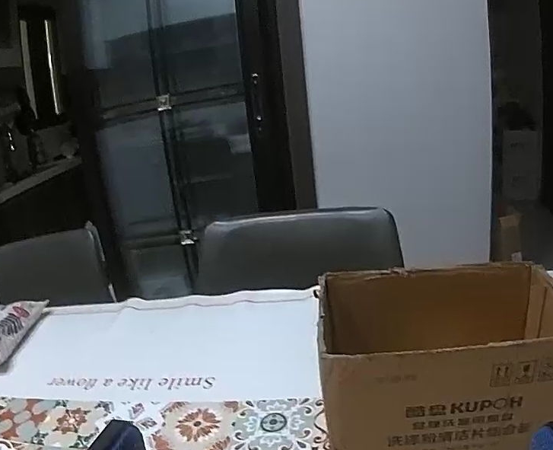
Query: Which is the far one, the spot at column 477, row 390 or the spot at column 122, row 121?
Result: The spot at column 122, row 121, I'd say.
Query: The spot at column 297, row 237 — depth?
Result: Estimated at 849 millimetres.
Query: I'm trying to figure out if the spot at column 51, row 49 or the spot at column 214, row 84 is closer to the camera. Which?
Result: The spot at column 214, row 84 is the nearer one.
Query: How much distance lies between the spot at column 477, row 390 and the spot at column 51, row 49, point to point?
Result: It's about 4099 millimetres.
Query: Is the gap between the camera and the spot at column 368, row 396 smaller than 800 millimetres? (yes/no)
Result: yes
Query: From this vantage point, how far off is the spot at column 233, row 240?
Result: The spot at column 233, row 240 sits about 866 millimetres away.
Query: Tell me how far it is between the spot at column 233, row 240 and the spot at column 214, row 84.
Result: Close to 879 millimetres.
